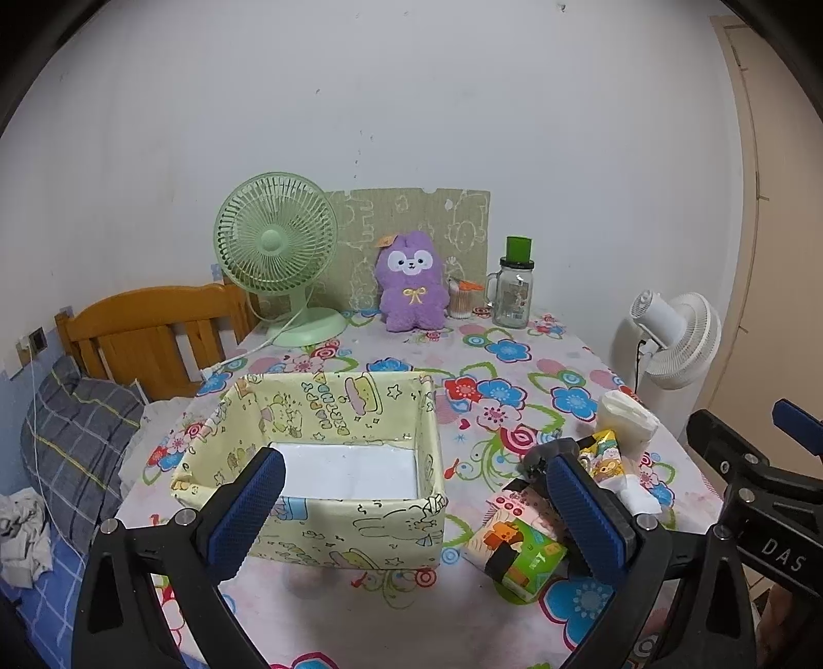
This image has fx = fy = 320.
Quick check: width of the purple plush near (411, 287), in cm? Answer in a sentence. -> The real-world width of the purple plush near (411, 287) is close to 12.4 cm.
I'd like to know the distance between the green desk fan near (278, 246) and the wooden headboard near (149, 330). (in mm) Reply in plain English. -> Straight-line distance, the green desk fan near (278, 246) to the wooden headboard near (149, 330): 604 mm.
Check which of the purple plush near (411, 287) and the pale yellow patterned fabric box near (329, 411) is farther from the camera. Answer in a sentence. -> In this photo, of the purple plush near (411, 287) and the pale yellow patterned fabric box near (329, 411), the more distant one is the purple plush.
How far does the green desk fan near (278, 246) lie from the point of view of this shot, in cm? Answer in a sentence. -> The range from the camera to the green desk fan near (278, 246) is 45.0 cm.
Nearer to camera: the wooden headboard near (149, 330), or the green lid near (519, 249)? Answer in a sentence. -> Of the wooden headboard near (149, 330) and the green lid near (519, 249), the lower depth value goes to the green lid.
